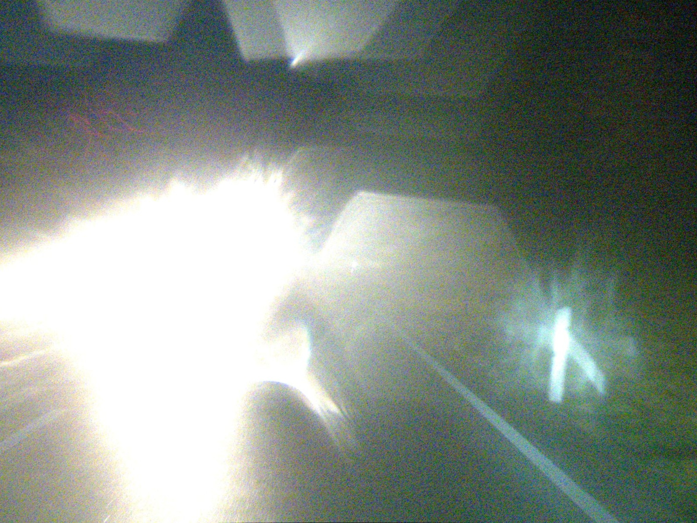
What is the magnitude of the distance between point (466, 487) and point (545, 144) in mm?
32382

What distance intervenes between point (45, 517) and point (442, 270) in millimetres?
44207

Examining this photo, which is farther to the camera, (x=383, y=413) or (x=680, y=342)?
(x=680, y=342)

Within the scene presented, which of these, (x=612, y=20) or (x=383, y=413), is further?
(x=612, y=20)

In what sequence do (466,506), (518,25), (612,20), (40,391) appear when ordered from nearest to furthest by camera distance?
(466,506) → (40,391) → (612,20) → (518,25)

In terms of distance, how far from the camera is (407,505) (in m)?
8.45

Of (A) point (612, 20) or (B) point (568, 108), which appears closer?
(A) point (612, 20)

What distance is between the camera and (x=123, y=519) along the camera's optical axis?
26.5 feet

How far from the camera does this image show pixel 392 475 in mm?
9714

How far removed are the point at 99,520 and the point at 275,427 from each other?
13.4ft

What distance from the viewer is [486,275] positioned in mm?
41959

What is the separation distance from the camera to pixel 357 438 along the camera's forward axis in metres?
11.5

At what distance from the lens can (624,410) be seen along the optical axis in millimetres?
13544

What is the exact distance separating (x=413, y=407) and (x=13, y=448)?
3927 millimetres

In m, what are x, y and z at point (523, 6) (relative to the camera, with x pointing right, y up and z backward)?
(3.46, 5.01, -29.47)

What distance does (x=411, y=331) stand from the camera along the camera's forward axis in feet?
82.6

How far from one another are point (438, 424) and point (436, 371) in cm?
537

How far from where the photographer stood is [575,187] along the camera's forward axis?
4026 centimetres

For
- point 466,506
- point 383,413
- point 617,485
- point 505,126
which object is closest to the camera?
point 466,506

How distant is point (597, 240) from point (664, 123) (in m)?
7.49

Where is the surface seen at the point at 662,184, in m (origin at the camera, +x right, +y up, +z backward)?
(6.33, 1.55, -30.11)

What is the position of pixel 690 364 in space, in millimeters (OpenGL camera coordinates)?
(3679, -1097, -16088)

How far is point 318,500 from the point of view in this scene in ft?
28.3
